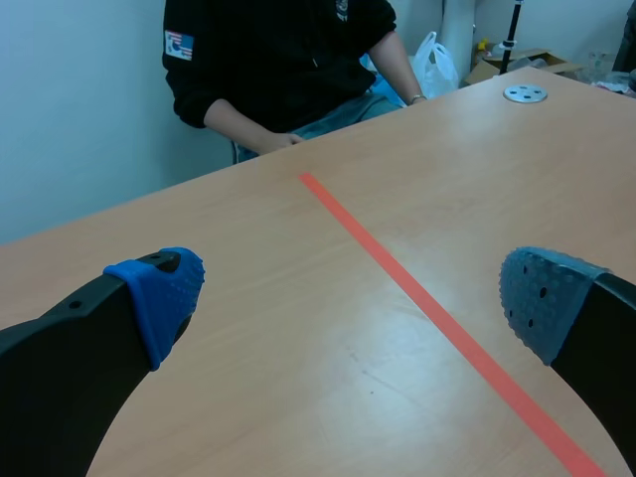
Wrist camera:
depth of point (310, 52) ... 88.0 cm
point (48, 342) z-depth ... 6.4 cm
distance camera to point (131, 114) ... 92.6 cm
